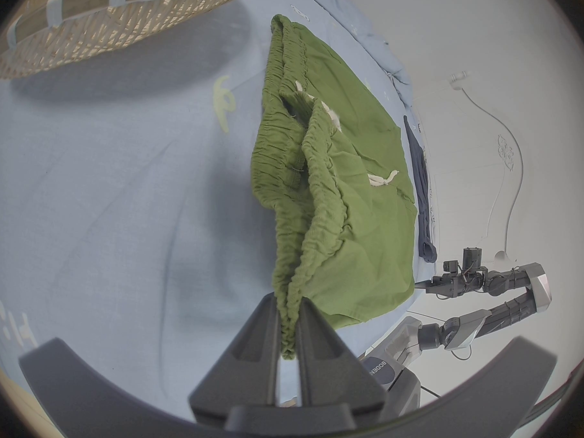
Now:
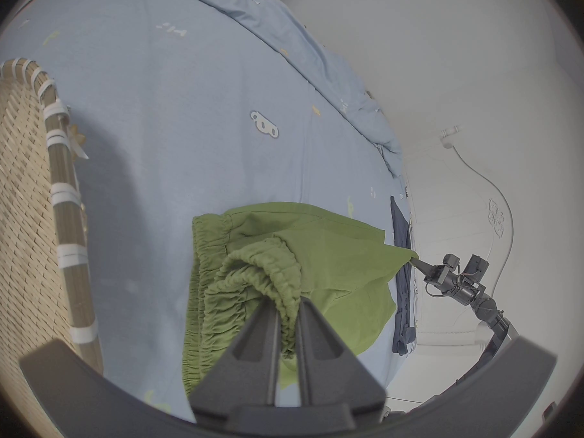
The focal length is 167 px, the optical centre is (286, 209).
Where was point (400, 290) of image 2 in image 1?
[420, 193]
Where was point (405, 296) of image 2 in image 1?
[425, 201]
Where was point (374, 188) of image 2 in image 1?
[387, 95]
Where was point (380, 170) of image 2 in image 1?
[391, 91]
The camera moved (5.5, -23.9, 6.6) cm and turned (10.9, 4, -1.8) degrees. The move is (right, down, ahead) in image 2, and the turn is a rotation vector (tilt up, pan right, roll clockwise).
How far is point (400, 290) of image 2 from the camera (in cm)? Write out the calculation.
Same point in image 1: (420, 193)
Lens distortion: too large to triangulate
Depth by eye: about 51.1 cm
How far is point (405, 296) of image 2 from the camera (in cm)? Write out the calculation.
Same point in image 1: (425, 201)
Lens distortion: too large to triangulate
Depth by eye: about 54.3 cm
